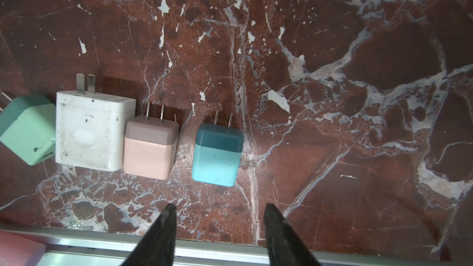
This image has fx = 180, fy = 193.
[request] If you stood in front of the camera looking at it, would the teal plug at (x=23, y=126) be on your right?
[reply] yes
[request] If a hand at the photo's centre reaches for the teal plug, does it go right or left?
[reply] left
